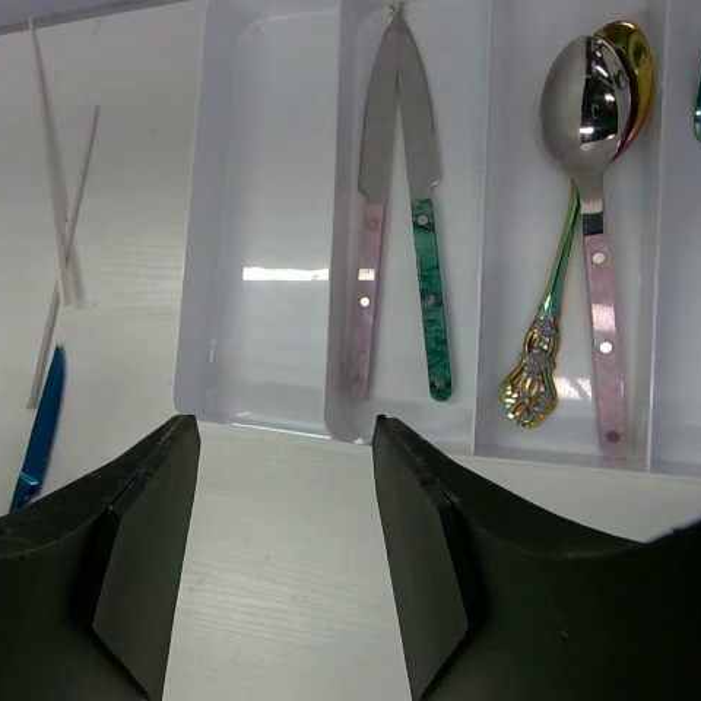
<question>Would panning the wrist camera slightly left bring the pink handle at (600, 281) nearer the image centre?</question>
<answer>no</answer>
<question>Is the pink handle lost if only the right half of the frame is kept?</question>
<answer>no</answer>
